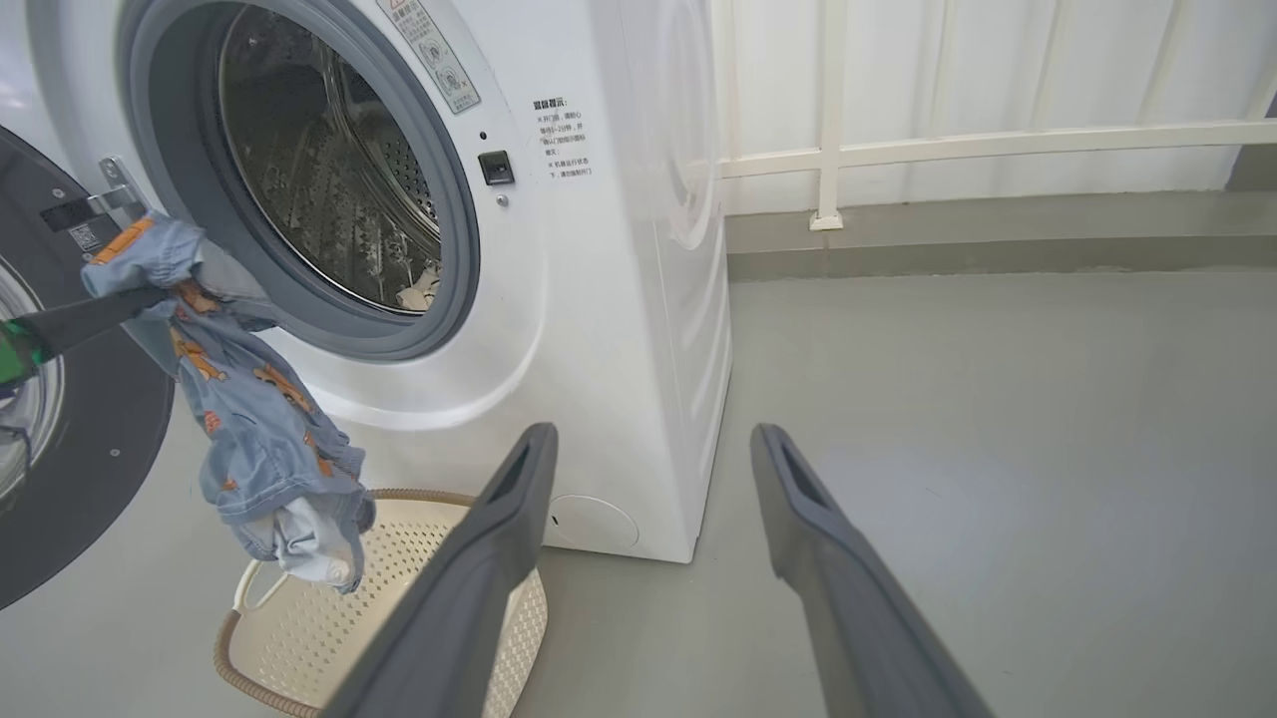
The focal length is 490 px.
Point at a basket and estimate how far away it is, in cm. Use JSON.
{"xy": [294, 639], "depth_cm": 48.6}
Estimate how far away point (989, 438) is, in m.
0.614
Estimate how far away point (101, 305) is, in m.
0.249
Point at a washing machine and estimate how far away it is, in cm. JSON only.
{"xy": [441, 158], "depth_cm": 33.4}
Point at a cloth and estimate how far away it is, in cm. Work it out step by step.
Pixel: (281, 487)
Edge pixels: (129, 226), (355, 589)
Apparent size = √((355 - 129)² + (589 - 226)²) = 428 px
Actual size ≈ 26.9 cm
Distance from the camera = focal length × actual size / apparent size = 490 × 26.9 / 428 = 30.8 cm
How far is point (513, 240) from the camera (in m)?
0.360
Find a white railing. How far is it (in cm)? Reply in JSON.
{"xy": [738, 163], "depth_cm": 100.7}
